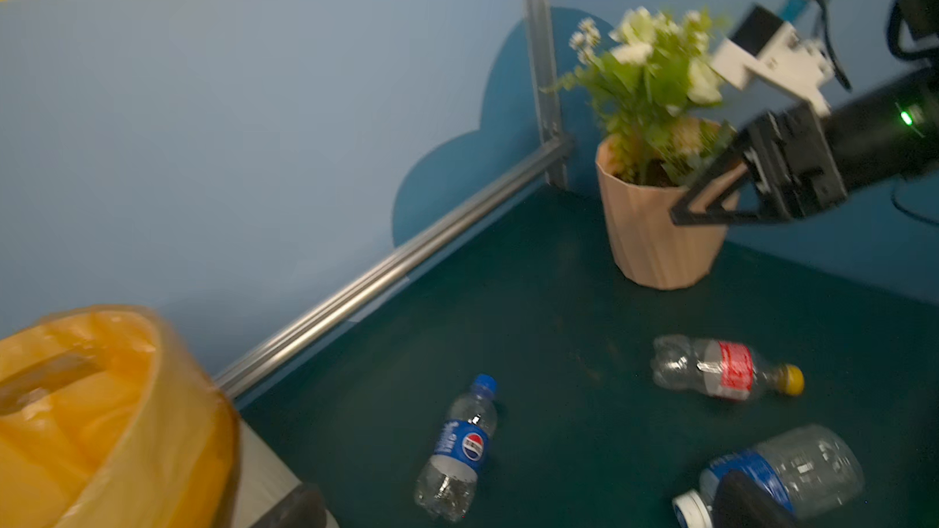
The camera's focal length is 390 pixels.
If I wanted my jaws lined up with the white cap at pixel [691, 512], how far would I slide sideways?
right by 6.7 inches
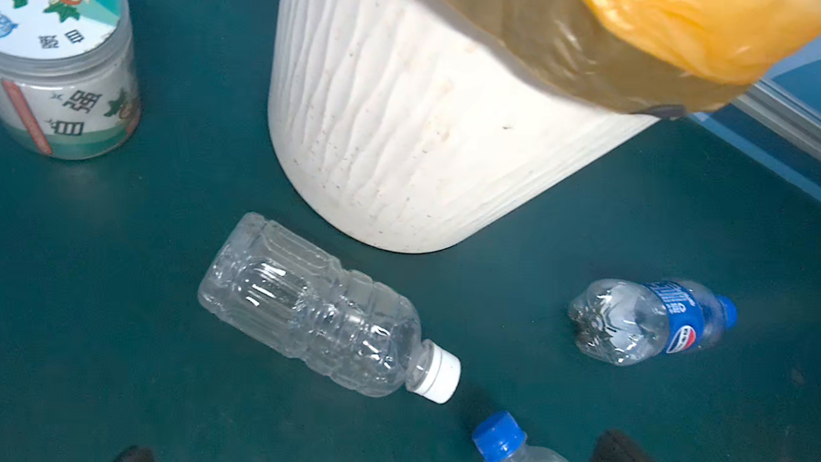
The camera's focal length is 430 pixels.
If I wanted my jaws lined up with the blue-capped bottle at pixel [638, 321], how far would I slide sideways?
right by 7.9 inches
